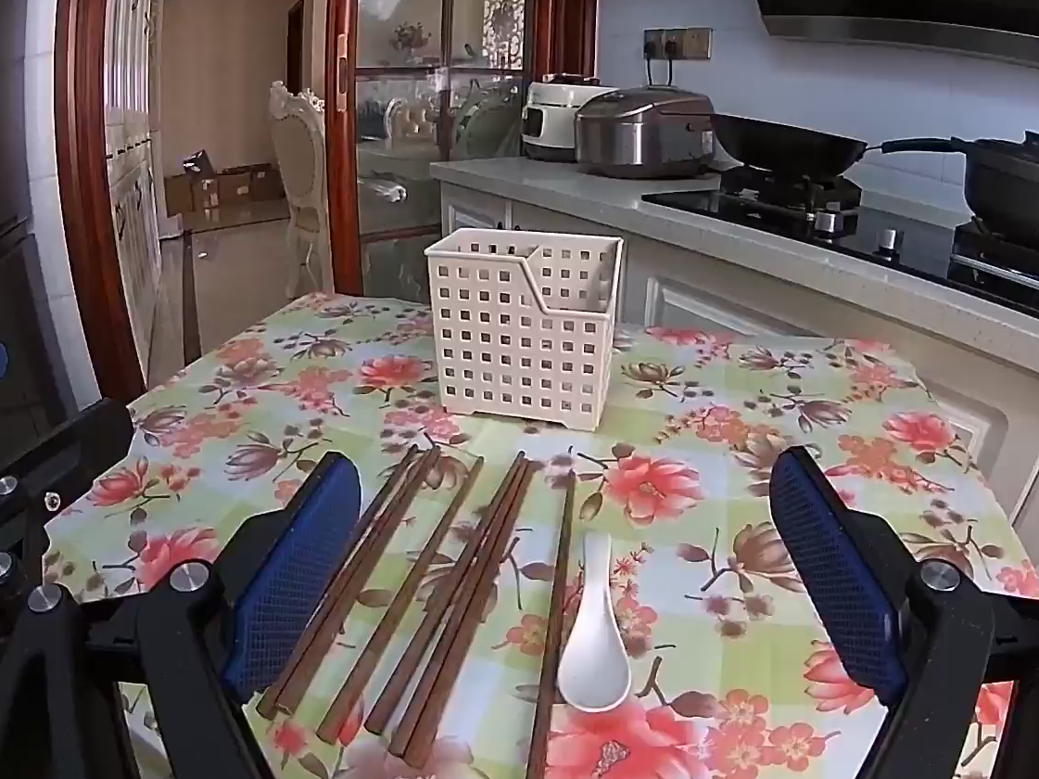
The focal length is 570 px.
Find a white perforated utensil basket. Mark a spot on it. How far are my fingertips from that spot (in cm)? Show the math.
Where the fingertips would meet: at (570, 466), depth ~ 12.9 cm
White perforated utensil basket: at (521, 334), depth ~ 45.4 cm
Ahead = object depth - fingertip depth = 45.4 - 12.9 = 32.5 cm
Right of the fingertips ~ -3.6 cm
Down from the fingertips ~ -1.6 cm
Straight-line distance = sqrt(ahead**2 + right**2 + down**2) = sqrt(32.5**2 + (-3.6)**2 + (-1.6)**2) = 32.7 cm
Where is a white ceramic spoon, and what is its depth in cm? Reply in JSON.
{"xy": [594, 650], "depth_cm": 25.8}
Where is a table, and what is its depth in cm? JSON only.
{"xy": [747, 622], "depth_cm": 28.4}
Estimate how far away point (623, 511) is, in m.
0.381
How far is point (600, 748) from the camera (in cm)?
21.1
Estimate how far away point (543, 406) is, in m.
0.475
